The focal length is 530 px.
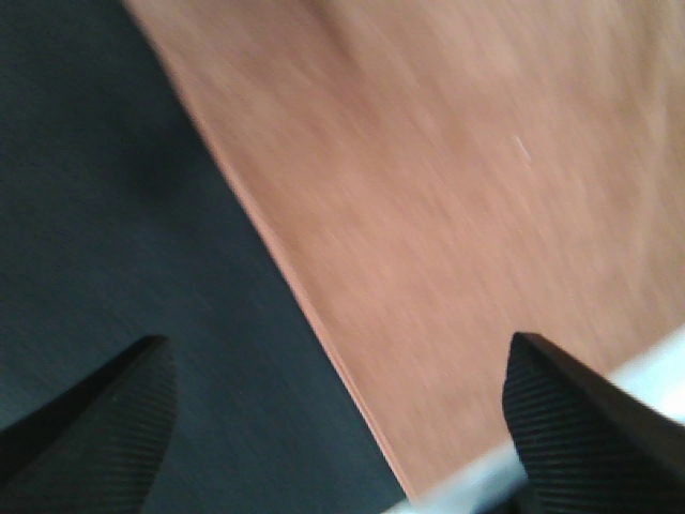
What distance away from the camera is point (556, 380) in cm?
9.8

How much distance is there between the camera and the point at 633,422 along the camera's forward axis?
8.2 cm

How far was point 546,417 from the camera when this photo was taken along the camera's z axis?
10.2cm

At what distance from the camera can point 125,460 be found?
95 mm

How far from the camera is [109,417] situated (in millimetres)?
88

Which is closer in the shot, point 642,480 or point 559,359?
point 642,480

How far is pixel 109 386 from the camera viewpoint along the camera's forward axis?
92 mm

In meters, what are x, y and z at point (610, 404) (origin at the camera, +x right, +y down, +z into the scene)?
(0.044, 0.028, 0.087)

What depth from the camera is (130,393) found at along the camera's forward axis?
0.096 meters

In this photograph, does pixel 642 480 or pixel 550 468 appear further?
pixel 550 468

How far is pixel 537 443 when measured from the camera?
0.106 metres

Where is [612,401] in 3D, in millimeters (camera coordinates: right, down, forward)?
(45, 28, 88)

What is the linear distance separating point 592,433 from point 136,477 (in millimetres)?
81

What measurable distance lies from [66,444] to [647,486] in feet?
0.262
